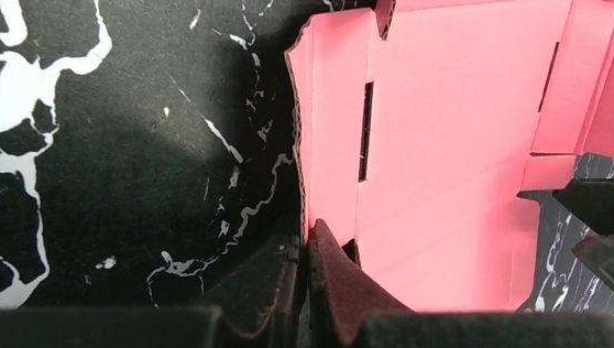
Comparing pixel (609, 203) and pixel (280, 262), the more distant object is pixel (609, 203).
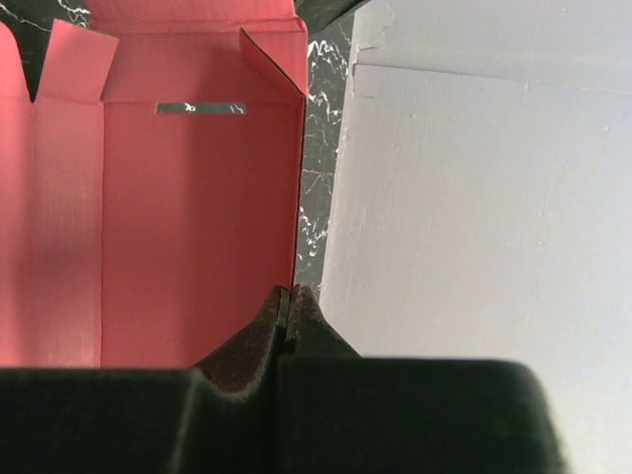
Comparing pixel (618, 176) and pixel (212, 101), the more distant object is pixel (618, 176).
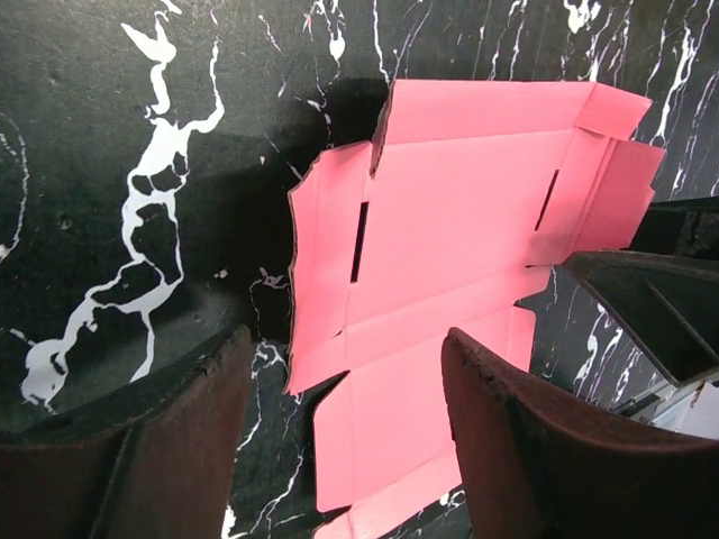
Comparing pixel (218, 494) and pixel (681, 173), the more distant object is pixel (681, 173).
